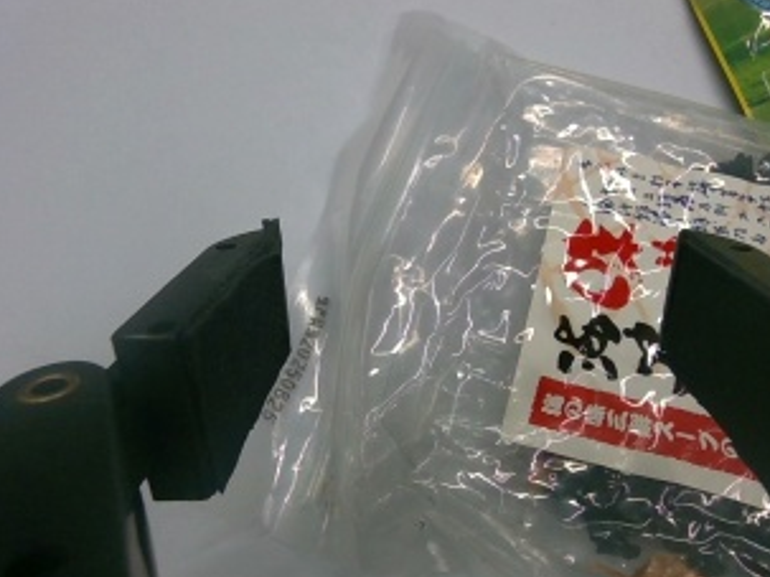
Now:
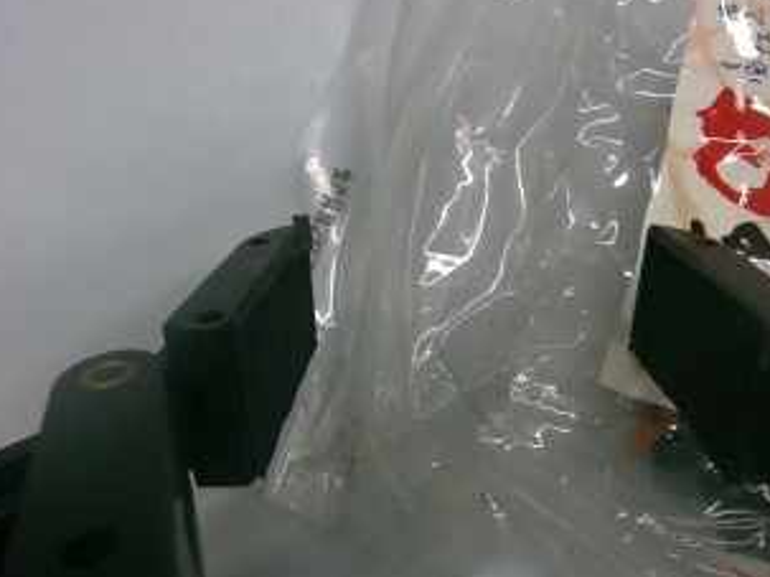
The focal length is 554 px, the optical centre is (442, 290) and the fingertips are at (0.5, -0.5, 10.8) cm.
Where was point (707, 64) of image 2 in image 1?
[570, 204]
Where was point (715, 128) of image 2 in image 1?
[576, 249]
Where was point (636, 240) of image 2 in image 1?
[519, 333]
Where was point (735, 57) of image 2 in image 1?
[590, 197]
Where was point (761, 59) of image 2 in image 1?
[609, 197]
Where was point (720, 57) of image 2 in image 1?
[579, 198]
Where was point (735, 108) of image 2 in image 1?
[591, 233]
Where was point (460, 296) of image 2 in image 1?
[395, 381]
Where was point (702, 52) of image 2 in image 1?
[567, 195]
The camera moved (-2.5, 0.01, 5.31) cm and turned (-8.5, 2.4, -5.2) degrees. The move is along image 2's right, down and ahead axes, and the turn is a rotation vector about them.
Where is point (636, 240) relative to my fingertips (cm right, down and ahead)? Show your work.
In image 1: (519, 333)
Lens distortion: small
With the camera's turn undone = (519, 333) rotated by (8.5, -2.4, 5.2) degrees = (495, 256)
Shift in x = 495 - 636 = -141 px
Pixels from centre = 495 - 442 = 53 px
Depth = (focal length * move right - pixels from centre * move ahead) / shift = (554 * (-2.5) - 53 * 5.31) / (-141) = (-1385 - 281.43) / (-141) = -1666.43 / (-141) = 11.8 cm
Right of the camera = (x - centre x) * depth / focal length = (636 - 442) * 11.8 / 554 = 4.1 cm
Down from the camera = (y - centre y) * depth / focal length = (240 - 290) * 11.8 / 554 = -1.1 cm
From the fingertips = (right, down, depth) - fingertips = (4.1, -1.1, 11.8) - (0.5, -0.5, 10.8) = (3.6, -0.6, 1.0) cm
Is that point where the fingertips would close? maybe
